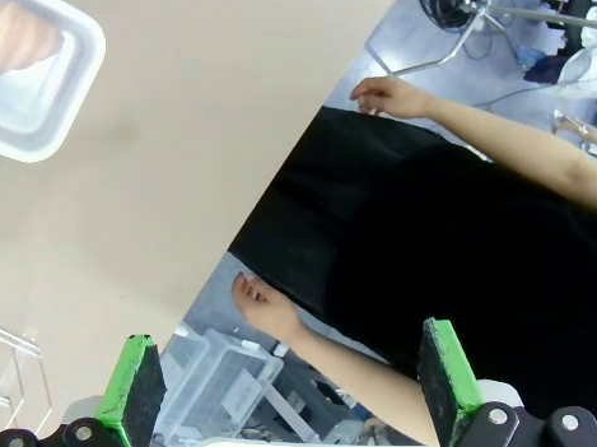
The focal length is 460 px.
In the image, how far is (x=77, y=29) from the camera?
13.72 inches

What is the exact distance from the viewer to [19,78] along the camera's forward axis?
0.36 m

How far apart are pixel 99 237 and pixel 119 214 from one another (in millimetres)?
33

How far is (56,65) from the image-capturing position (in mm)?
375

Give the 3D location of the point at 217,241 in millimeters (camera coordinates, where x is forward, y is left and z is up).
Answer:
(570, 101, -22)

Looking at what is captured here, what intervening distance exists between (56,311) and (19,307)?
0.144 feet

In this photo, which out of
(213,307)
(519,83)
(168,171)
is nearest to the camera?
(168,171)

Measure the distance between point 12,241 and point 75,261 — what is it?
0.08 meters

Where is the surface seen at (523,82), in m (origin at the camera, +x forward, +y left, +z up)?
(2.744, -1.508, 0.944)

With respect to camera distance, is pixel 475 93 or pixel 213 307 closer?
pixel 213 307

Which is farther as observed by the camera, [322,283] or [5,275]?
[322,283]

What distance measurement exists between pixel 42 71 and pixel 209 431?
1.89 m

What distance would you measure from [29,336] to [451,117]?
60.5 cm

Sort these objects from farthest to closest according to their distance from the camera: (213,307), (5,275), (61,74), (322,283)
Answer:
(213,307)
(322,283)
(5,275)
(61,74)

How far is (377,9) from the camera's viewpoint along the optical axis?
59.0 centimetres

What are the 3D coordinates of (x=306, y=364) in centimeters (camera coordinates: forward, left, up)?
(231.0, -4.3, -72.7)

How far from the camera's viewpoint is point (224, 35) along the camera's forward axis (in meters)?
0.47

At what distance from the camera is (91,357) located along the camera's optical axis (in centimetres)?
50.9

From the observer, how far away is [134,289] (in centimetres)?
51.9

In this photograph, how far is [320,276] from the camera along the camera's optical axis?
0.70m

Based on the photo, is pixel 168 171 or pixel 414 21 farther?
pixel 414 21

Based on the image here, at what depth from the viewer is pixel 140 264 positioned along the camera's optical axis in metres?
0.51

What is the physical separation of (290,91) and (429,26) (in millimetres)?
1785
